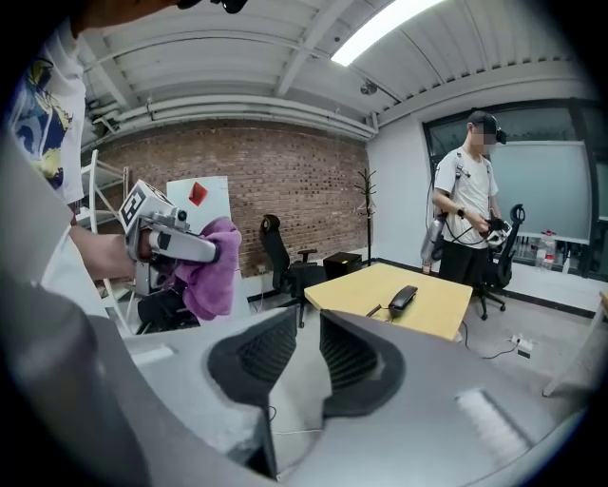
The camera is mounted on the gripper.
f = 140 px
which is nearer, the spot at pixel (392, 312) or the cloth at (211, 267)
The cloth at (211, 267).
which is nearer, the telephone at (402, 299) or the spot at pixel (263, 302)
The telephone at (402, 299).
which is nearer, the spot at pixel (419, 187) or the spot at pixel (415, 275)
The spot at pixel (415, 275).
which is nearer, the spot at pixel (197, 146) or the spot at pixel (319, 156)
The spot at pixel (197, 146).
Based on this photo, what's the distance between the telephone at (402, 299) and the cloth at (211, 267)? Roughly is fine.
55 cm.
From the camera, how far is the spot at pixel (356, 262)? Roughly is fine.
182 cm.
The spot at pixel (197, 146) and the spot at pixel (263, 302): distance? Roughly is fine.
218 cm.
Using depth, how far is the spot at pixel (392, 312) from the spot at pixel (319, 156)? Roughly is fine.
231 cm.
